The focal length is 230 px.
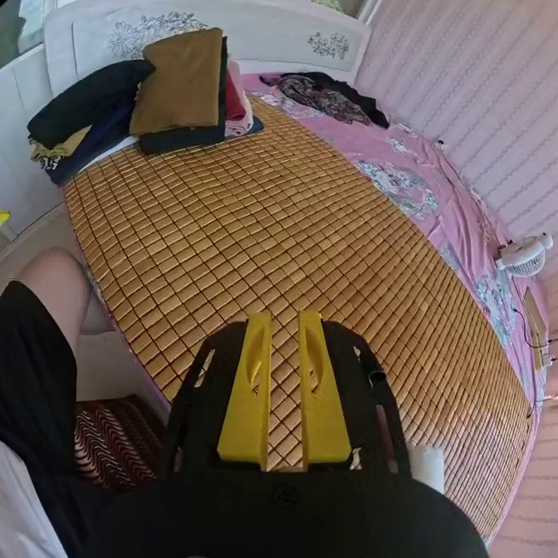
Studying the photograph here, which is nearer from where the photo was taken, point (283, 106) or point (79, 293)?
point (79, 293)

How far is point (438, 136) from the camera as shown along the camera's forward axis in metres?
1.240

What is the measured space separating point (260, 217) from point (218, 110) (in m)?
0.305

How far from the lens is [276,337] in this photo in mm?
391

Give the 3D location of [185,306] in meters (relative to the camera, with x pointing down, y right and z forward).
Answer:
(0.045, -0.164, 0.388)

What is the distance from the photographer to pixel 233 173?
578 mm

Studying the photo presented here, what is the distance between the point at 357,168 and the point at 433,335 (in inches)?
23.45

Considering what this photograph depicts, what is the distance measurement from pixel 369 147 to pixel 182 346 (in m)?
1.021

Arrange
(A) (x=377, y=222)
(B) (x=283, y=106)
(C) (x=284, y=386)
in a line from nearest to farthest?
(C) (x=284, y=386) → (A) (x=377, y=222) → (B) (x=283, y=106)

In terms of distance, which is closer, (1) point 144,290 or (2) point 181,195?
(1) point 144,290

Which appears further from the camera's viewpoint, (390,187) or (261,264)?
(390,187)

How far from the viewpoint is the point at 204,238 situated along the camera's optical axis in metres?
0.465

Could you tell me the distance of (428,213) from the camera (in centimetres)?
76.5

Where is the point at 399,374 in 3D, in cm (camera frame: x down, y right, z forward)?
(19.6, 25.9, 42.7)

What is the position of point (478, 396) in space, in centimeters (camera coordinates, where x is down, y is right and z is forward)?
(31.0, 57.0, 45.1)

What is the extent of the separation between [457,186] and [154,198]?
1.444 m

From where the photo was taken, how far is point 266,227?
519 millimetres

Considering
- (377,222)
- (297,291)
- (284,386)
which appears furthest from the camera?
(377,222)

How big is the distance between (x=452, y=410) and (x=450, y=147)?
1.659m

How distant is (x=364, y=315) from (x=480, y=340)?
1.535ft

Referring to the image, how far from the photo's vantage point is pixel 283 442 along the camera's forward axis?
0.315 m

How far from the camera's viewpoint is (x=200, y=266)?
0.433 meters

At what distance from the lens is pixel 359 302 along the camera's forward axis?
488 millimetres
